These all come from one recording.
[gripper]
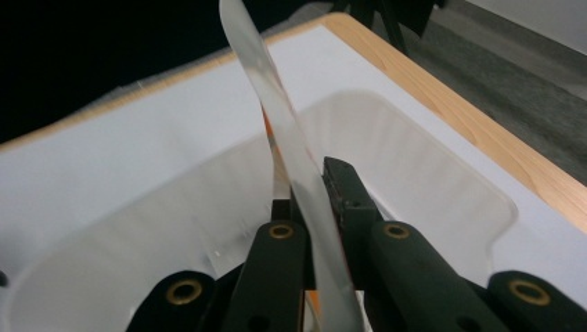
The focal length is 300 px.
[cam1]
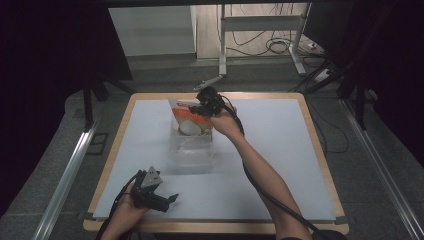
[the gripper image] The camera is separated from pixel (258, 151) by 0.195 metres.
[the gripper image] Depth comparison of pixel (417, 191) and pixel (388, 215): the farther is pixel (388, 215).
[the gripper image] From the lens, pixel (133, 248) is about 0.190 metres away.
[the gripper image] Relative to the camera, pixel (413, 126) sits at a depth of 0.191 metres.
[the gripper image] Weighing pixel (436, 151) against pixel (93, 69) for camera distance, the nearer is pixel (436, 151).
